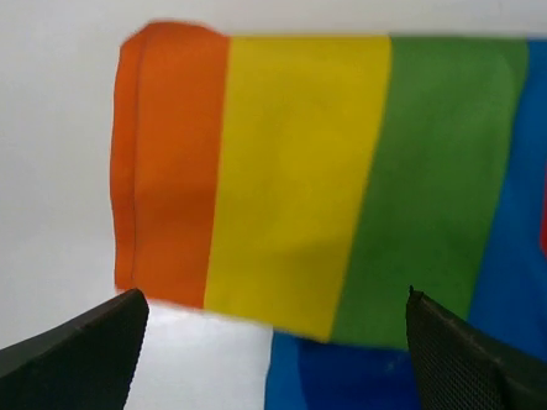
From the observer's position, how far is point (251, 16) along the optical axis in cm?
34.1

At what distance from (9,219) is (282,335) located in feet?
0.698

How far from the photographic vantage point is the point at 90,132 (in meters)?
0.350

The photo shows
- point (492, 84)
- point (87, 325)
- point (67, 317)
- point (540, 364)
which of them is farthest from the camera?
point (67, 317)

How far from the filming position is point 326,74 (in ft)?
0.968

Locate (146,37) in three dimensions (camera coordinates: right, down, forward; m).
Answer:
(-0.084, -0.110, 0.334)

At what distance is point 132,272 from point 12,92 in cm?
16.1

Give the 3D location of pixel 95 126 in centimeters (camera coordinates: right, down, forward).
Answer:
(-12.4, -5.4, 35.0)

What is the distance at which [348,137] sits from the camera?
290 millimetres

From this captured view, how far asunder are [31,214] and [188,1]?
0.608 feet

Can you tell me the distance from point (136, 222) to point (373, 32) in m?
0.200

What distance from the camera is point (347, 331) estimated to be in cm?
28.8

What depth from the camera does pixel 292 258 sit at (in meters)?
0.294

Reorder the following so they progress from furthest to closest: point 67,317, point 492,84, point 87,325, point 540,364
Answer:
point 67,317 → point 492,84 → point 87,325 → point 540,364

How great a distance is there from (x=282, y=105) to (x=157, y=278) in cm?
13.5

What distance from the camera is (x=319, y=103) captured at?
0.294 m

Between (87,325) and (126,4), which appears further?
(126,4)

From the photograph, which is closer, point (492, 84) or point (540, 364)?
point (540, 364)

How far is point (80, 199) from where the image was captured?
0.346m

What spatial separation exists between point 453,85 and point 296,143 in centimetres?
9.6

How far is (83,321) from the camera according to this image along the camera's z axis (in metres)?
0.114

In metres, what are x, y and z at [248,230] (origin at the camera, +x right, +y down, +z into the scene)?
(-0.015, 0.016, 0.300)

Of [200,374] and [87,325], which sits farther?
[200,374]
